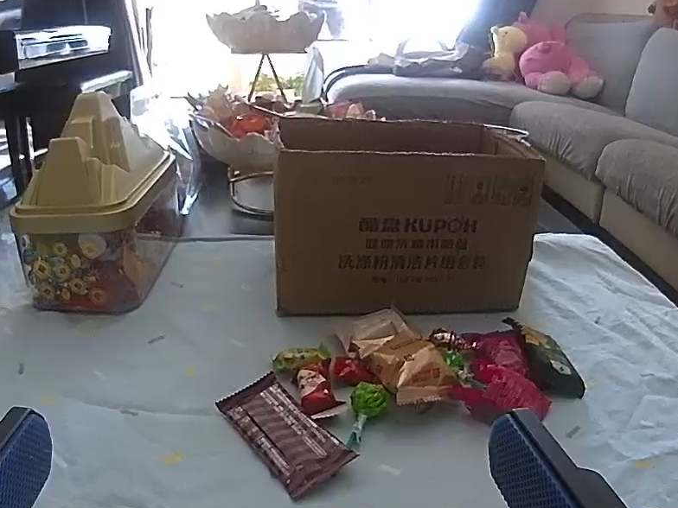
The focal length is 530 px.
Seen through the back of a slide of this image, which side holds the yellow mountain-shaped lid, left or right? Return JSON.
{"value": "right"}
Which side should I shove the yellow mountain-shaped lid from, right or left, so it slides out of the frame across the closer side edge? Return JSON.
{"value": "right"}
